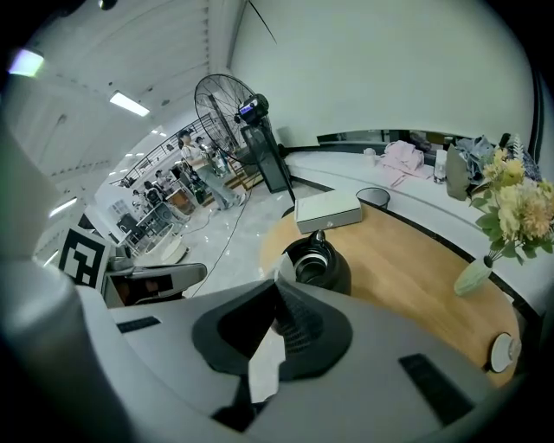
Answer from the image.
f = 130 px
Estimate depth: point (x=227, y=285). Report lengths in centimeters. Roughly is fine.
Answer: Depth: 102cm.
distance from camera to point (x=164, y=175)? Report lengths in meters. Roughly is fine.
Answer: Close to 3.62m.
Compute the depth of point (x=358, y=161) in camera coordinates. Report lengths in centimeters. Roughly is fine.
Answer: Somewhere near 95cm.
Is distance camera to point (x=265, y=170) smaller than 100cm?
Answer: no
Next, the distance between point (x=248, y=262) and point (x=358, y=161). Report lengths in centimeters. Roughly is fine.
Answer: 130cm
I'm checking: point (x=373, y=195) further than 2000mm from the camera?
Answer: no
